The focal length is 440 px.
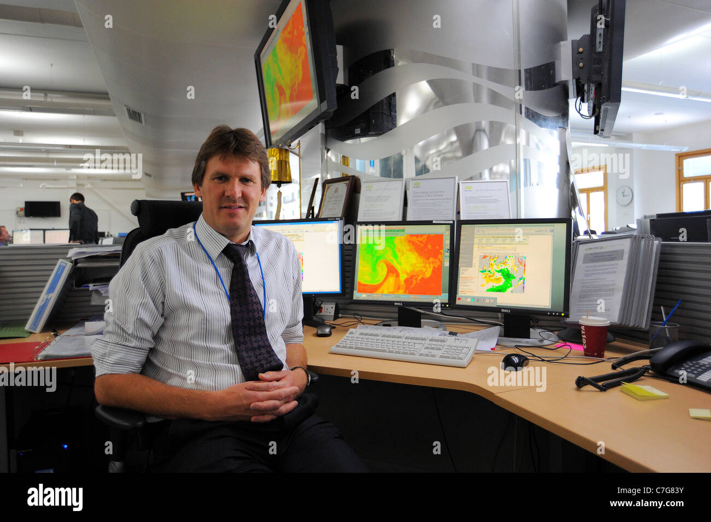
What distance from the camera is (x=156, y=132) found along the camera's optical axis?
7.17 metres

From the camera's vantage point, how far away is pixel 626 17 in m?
4.05

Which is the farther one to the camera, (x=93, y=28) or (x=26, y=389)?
(x=93, y=28)

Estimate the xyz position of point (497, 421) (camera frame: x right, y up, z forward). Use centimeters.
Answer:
(64, -72, 200)

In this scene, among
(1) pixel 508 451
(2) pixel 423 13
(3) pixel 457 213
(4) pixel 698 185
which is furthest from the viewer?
(4) pixel 698 185

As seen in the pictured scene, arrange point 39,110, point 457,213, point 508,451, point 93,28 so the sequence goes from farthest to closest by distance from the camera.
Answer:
point 39,110, point 93,28, point 457,213, point 508,451

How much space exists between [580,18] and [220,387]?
173 inches

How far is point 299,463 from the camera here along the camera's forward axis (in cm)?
120

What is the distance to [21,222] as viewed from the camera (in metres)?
12.9

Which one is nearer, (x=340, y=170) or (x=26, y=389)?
(x=26, y=389)

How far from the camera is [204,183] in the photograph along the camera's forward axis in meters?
1.44

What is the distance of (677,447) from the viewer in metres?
0.86

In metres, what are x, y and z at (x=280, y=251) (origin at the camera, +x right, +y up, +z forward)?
(-0.27, 0.03, 1.57)

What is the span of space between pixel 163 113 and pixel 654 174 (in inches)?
385

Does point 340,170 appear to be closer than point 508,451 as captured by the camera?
No

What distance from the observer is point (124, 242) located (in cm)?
155

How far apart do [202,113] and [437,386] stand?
615cm

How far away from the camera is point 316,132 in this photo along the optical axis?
629 centimetres

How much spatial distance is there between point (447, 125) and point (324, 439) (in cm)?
216

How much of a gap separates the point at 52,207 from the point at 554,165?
564 inches

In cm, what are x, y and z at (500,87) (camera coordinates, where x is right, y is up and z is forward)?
(88, 106, 270)

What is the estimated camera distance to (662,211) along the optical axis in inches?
364

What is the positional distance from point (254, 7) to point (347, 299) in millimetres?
2812
